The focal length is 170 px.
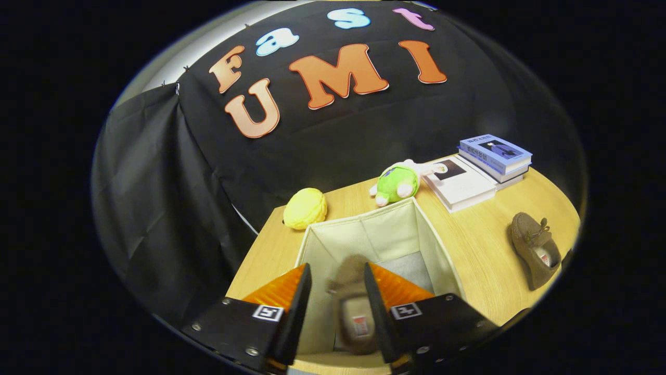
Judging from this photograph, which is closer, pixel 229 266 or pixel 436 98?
pixel 436 98

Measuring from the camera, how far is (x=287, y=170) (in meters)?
0.799

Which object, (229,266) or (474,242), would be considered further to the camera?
(229,266)

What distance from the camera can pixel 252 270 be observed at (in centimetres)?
47.9

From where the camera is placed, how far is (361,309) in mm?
244

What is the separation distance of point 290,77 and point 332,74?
0.182 meters

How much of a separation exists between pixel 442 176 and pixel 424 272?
349mm

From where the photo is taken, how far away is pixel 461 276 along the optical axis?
0.221m

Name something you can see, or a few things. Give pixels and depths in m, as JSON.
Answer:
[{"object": "nearby open storage box", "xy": [385, 234], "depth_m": 0.296}]

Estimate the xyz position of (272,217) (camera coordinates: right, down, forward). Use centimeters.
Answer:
(-31.3, 12.6, 76.6)

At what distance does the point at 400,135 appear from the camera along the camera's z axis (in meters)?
0.674

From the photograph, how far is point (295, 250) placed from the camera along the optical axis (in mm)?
497

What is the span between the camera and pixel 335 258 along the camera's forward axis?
0.336m

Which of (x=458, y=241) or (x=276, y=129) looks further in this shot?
(x=276, y=129)

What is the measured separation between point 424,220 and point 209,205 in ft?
3.125

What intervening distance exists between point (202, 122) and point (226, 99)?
0.222m

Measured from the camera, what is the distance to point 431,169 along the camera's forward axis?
0.423 meters

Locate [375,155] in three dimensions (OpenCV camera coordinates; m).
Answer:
(0.168, -0.197, 0.736)
